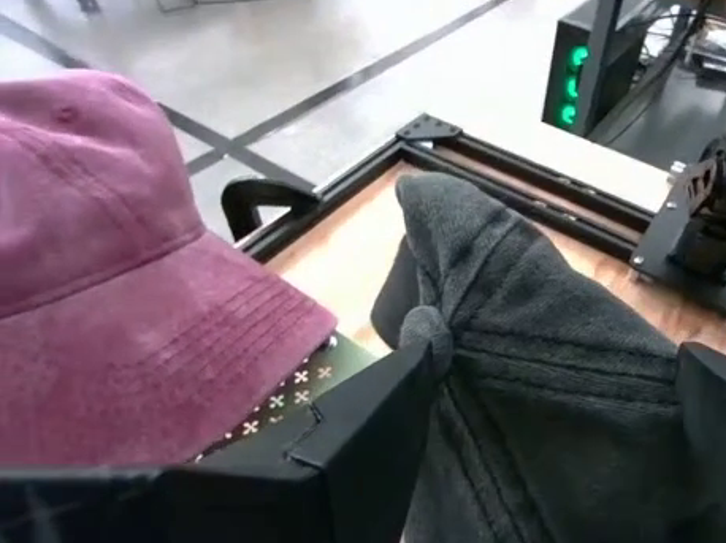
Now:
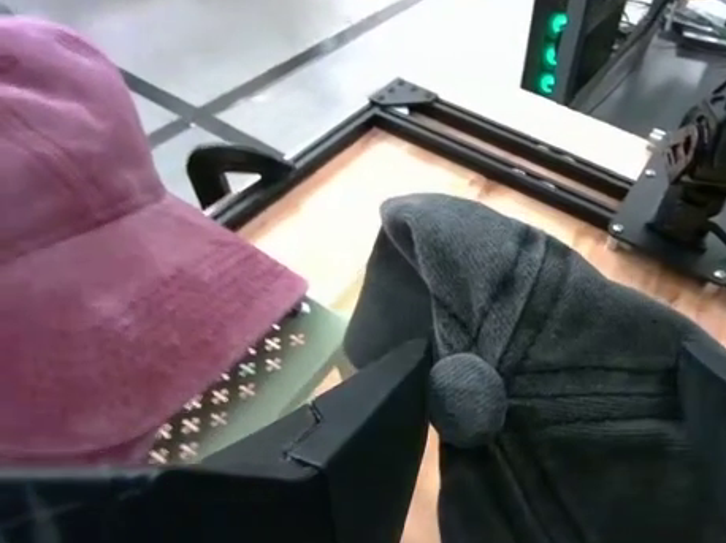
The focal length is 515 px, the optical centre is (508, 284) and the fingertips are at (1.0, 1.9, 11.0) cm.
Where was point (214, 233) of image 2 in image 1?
[249, 270]
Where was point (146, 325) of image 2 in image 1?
[185, 359]
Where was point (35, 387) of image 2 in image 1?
[84, 419]
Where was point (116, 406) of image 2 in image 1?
[157, 437]
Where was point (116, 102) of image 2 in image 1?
[164, 147]
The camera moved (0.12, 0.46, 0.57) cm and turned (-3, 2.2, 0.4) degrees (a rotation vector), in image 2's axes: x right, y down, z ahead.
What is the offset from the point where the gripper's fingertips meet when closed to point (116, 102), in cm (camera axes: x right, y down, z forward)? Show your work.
In image 1: (164, 147)
Lens distortion: small, but there's too little parallax to triangulate reliably
Depth by eye ~ 22.7 cm
Right of the camera ~ -17.6 cm
Down from the camera ~ -8.2 cm
From the fingertips = (right, down, depth) - fingertips = (-17.6, -8.2, 22.7) - (1.0, 1.9, 11.0) = (-18.6, -10.1, 11.7) cm
Between the fingers? no
